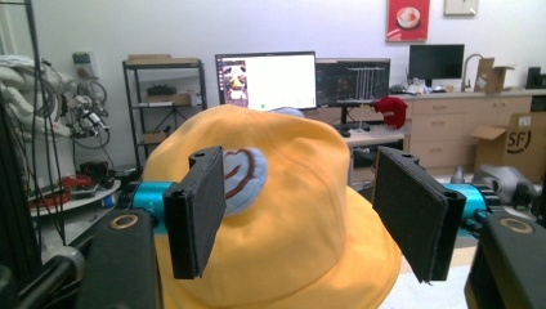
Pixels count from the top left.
depth to point (x=383, y=21):
9.8 ft
point (x=213, y=79) depth (from camera):
9.5 ft
depth at point (x=462, y=49):
9.7 ft
depth to point (x=486, y=102):
8.9 ft
point (x=508, y=112) camera distance:
9.0 ft
estimated depth of point (x=37, y=31):
8.6 ft
